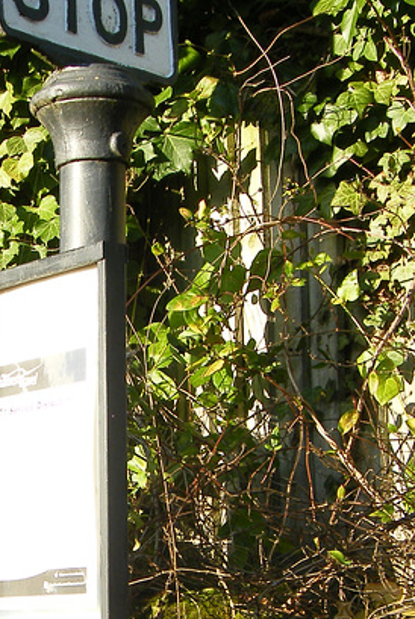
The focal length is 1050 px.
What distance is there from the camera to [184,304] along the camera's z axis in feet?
10.8

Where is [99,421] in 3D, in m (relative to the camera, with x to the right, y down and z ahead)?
(-0.24, 0.24, 2.28)

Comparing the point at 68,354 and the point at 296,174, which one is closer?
the point at 68,354

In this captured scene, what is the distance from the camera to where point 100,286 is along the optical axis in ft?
7.68

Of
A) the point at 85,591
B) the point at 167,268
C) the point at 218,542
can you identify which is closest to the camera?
the point at 85,591

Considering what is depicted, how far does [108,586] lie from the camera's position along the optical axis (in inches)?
86.8

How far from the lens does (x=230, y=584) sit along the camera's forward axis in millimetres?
3208

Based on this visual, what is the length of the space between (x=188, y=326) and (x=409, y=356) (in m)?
0.72

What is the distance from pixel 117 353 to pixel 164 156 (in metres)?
1.74

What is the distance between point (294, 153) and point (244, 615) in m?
1.67

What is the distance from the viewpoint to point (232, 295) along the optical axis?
3549mm

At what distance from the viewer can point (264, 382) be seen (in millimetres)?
3491

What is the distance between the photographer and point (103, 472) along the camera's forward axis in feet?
7.38

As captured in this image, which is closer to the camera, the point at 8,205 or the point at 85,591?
the point at 85,591

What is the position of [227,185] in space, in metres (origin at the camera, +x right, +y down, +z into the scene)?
(0.08, -0.46, 4.03)

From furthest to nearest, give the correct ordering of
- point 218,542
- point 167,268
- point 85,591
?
point 167,268 → point 218,542 → point 85,591

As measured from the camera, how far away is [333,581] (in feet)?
10.5

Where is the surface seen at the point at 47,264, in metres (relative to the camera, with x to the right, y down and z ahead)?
(-0.37, -0.10, 2.46)

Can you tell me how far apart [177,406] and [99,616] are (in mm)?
1491

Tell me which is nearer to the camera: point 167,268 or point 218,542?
point 218,542

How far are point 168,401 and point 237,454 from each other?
1.10 feet

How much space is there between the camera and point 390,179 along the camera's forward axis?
369 centimetres

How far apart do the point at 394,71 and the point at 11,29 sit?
5.68 ft
